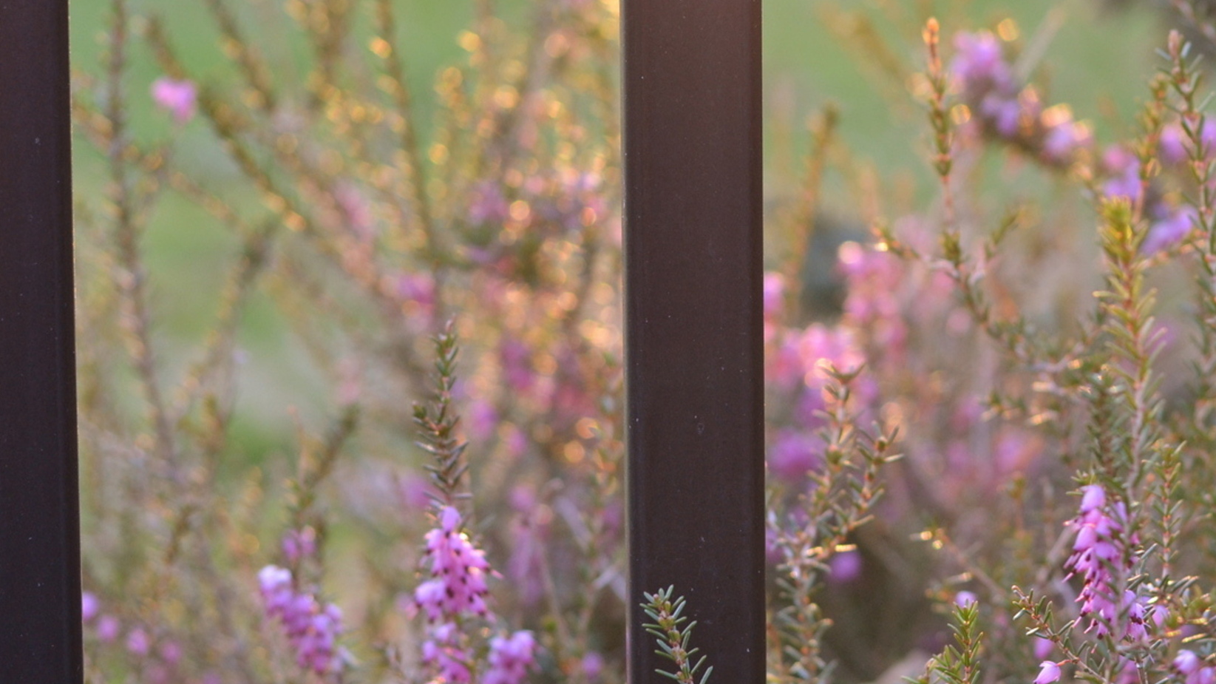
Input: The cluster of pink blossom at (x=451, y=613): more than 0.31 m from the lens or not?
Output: Yes
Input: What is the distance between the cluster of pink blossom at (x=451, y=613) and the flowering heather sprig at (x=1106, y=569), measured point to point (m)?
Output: 0.139
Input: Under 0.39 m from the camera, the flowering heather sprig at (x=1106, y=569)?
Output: No
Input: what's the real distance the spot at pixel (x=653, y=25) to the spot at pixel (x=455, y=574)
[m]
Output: 0.124
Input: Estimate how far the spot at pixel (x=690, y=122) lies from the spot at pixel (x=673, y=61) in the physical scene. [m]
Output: 0.012
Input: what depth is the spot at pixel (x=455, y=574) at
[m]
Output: 0.522
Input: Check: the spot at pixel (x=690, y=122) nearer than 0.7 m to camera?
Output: Yes
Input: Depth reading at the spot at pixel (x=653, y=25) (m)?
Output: 0.487
